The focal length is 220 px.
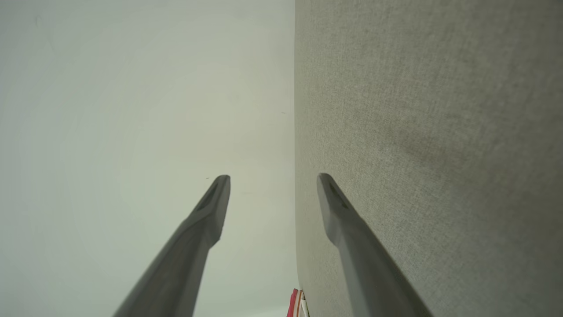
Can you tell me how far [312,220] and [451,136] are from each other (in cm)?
29.4

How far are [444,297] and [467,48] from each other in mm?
138

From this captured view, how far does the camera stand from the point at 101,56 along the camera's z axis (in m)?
0.454

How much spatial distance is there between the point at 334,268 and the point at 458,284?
0.193m

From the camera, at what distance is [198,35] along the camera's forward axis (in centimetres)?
48.4

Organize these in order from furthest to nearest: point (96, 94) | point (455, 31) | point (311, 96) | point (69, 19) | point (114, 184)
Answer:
point (114, 184), point (96, 94), point (69, 19), point (311, 96), point (455, 31)

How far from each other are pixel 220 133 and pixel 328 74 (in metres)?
0.413

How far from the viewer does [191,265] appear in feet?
0.222

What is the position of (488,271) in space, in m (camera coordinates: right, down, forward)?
(0.101, 0.048, 0.102)

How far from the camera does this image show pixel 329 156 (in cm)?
25.4

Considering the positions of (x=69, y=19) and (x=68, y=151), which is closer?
(x=69, y=19)

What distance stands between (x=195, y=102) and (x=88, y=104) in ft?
0.788

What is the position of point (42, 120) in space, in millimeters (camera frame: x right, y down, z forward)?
(-566, -130, 475)

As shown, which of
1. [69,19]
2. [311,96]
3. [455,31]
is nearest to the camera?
[455,31]

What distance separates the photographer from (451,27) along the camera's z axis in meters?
0.097

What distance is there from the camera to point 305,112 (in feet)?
1.076

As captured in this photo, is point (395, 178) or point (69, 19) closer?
point (395, 178)

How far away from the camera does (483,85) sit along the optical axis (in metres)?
0.090

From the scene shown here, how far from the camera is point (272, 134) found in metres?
0.594

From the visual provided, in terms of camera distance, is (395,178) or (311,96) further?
(311,96)

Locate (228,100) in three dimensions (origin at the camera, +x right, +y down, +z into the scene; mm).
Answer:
(-142, -195, 554)

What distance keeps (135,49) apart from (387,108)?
56.7 centimetres

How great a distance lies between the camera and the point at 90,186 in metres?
0.569
